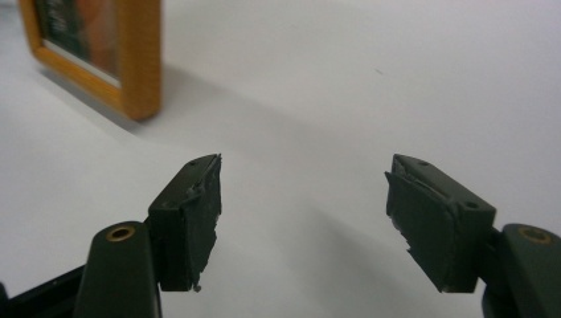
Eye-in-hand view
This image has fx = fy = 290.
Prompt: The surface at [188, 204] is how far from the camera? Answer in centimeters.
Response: 7.0 centimeters from the camera.

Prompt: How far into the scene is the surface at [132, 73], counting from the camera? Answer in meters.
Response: The surface at [132, 73] sits about 0.158 meters away.

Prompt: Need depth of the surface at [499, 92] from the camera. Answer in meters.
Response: 0.180 meters from the camera.

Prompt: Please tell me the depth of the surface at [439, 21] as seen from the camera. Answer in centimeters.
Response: Somewhere near 23.1 centimeters.

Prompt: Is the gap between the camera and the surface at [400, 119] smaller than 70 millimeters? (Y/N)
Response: N

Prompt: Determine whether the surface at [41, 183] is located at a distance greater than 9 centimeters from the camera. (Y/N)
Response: Y

